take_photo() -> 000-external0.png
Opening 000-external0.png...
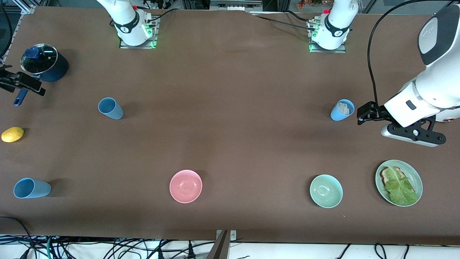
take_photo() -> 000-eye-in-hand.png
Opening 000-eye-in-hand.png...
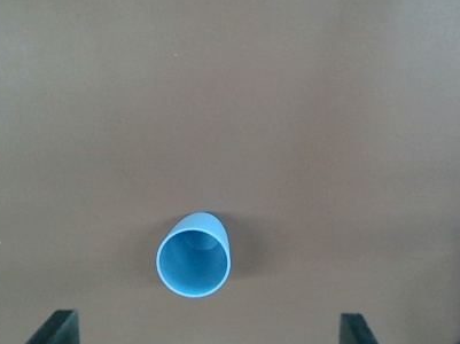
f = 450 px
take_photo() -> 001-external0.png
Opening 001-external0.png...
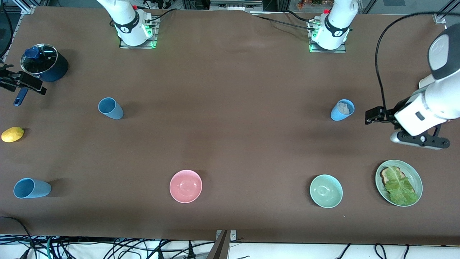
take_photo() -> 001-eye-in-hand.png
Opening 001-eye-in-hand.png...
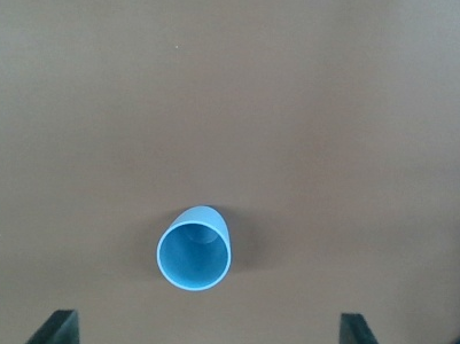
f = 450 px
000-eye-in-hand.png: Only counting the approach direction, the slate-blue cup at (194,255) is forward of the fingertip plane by 38cm.
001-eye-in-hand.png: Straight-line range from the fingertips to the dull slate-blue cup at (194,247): 39cm.
